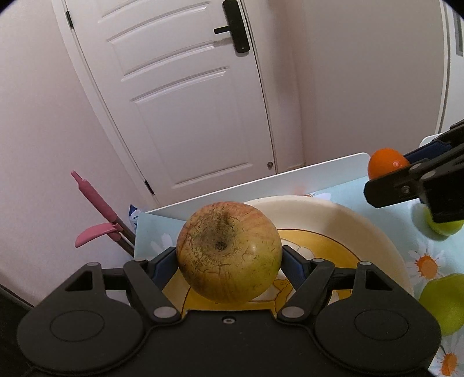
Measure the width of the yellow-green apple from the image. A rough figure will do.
About 66 millimeters
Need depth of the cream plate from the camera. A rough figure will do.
About 155 millimeters
